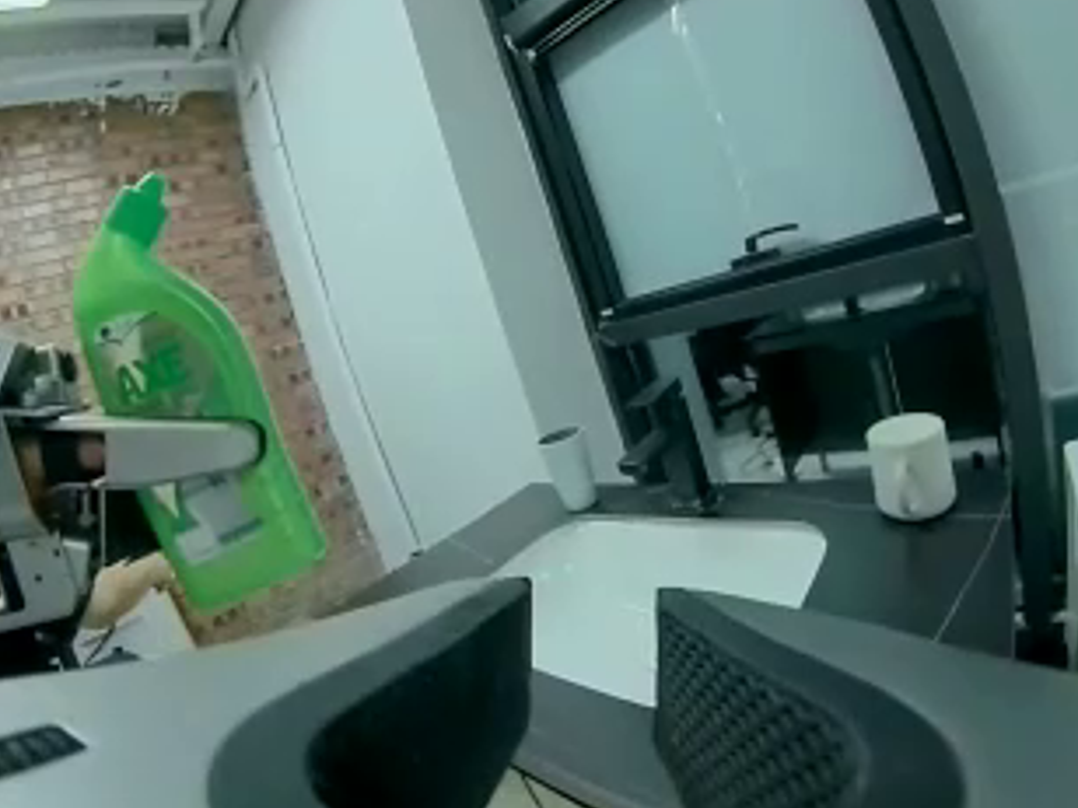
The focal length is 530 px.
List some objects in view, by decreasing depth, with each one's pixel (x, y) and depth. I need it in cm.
1. white cup: [565, 452], 80.3 cm
2. black faucet: [673, 452], 69.7 cm
3. white sink: [596, 582], 62.4 cm
4. white cup: [911, 456], 47.0 cm

